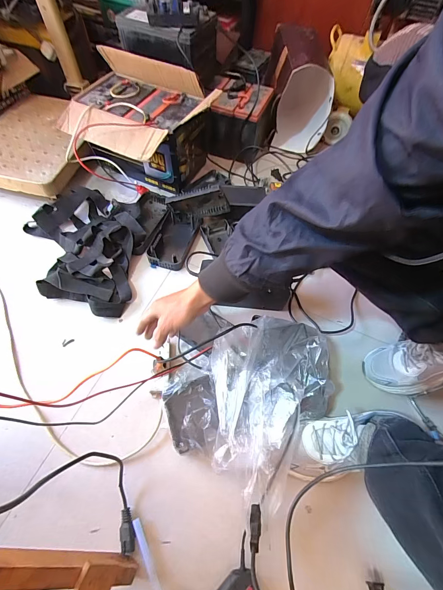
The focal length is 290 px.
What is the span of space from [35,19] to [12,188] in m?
0.493

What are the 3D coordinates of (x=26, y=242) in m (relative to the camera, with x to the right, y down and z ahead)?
(-0.521, -0.141, 0.782)

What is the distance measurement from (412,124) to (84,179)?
2.833ft

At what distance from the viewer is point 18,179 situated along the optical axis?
0.782 meters

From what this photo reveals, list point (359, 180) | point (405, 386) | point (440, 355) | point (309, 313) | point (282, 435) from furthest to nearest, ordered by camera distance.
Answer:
point (309, 313)
point (405, 386)
point (440, 355)
point (282, 435)
point (359, 180)

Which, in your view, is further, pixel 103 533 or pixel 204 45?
pixel 204 45

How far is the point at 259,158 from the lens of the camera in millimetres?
950

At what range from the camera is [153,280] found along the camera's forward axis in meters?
0.765

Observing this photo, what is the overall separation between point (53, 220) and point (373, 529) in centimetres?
100.1

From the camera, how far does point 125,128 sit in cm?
73.1

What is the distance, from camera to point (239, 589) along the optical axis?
0.457 meters

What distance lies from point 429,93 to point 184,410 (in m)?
0.570

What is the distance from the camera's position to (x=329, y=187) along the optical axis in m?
0.276

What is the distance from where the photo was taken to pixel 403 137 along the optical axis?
20.9 cm

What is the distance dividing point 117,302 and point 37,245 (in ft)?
0.994

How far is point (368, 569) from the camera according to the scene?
50.0 centimetres

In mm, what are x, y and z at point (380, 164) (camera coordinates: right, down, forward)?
(132, -109, 240)

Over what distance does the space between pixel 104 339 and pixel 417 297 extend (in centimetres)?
64.1

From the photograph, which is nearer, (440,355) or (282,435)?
(282,435)

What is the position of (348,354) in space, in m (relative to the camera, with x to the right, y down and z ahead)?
(0.303, 0.142, 0.695)

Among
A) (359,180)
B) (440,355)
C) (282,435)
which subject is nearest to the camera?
(359,180)

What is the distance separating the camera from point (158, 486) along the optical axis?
541 millimetres

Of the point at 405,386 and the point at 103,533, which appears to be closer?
the point at 103,533
